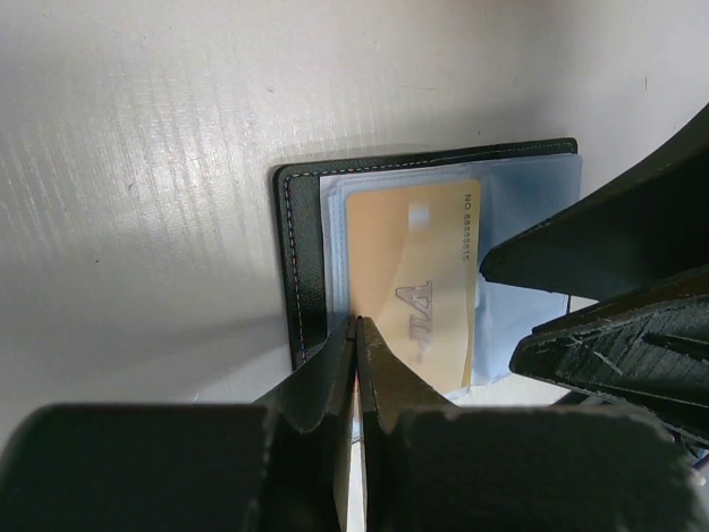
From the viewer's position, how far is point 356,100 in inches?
5.51

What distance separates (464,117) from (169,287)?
0.121m

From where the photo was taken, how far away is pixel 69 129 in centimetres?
9.9

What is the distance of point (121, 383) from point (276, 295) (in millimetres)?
47

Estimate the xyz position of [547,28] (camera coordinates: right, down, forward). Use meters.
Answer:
(0.082, -0.100, 0.187)

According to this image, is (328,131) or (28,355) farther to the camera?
(328,131)

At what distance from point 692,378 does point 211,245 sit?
0.439 feet

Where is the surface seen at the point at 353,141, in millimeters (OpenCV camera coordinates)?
(0, -39, 142)

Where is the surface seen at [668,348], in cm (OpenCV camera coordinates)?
(8.1, 2.1, 11.2)

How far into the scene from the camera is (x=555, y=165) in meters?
0.188

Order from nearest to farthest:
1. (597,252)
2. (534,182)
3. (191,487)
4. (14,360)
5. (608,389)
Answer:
(191,487) → (14,360) → (608,389) → (597,252) → (534,182)

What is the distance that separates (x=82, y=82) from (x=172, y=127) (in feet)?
0.067

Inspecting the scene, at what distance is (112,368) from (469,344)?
123 mm

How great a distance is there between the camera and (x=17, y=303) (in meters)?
0.099

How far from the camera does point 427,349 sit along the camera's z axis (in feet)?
0.534

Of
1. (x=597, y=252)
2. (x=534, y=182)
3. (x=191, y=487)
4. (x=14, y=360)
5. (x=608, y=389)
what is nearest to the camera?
(x=191, y=487)

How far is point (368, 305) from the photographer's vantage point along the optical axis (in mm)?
144

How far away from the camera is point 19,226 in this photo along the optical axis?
0.317 ft

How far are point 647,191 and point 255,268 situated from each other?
0.415ft

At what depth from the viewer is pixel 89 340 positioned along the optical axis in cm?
10.8

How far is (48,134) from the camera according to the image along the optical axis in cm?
9.7

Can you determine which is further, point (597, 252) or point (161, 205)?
point (597, 252)

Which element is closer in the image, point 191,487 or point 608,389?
point 191,487
